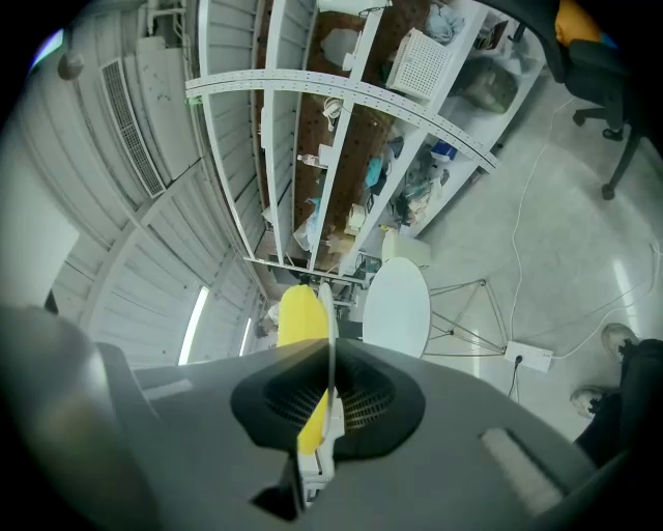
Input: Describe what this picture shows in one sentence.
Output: A fisheye view from a gripper shows a workshop-like room with cluttered metal shelves, a pale grey floor, a round white surface, a yellow object and part of a person standing at the right.
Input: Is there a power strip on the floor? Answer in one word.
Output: Yes
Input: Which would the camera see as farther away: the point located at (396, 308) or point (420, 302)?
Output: The point located at (396, 308).
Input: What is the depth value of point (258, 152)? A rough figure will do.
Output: 1281 millimeters.
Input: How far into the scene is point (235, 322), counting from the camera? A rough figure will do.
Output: 3631 millimeters.
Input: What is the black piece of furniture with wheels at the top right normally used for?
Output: It is an office chair, normally used for sitting on while working.
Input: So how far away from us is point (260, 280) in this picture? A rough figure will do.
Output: 4132 millimeters.
